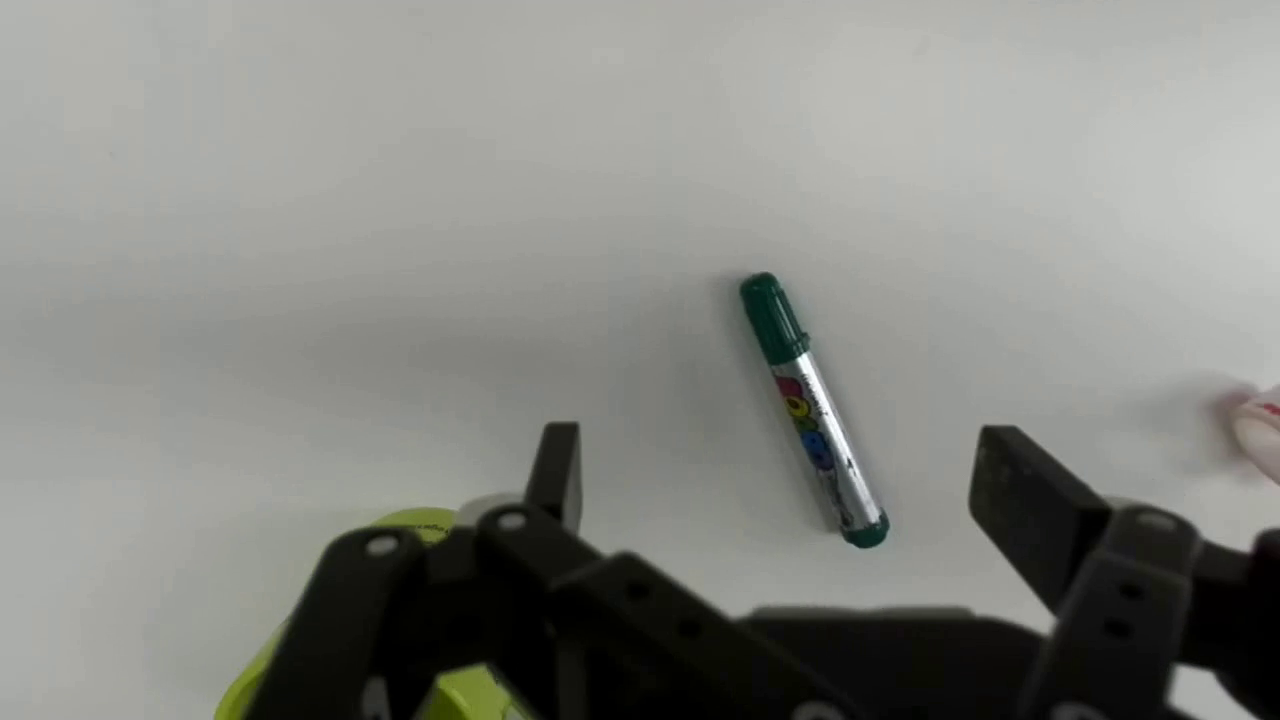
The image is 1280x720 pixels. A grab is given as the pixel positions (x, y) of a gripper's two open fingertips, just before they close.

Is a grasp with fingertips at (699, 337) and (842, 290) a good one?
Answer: No

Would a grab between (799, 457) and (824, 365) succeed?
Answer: No

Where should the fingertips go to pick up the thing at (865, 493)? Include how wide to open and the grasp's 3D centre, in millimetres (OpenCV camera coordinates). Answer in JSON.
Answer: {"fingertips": [[766, 432], [857, 391]], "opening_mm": 40, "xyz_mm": [67, 20, 294]}

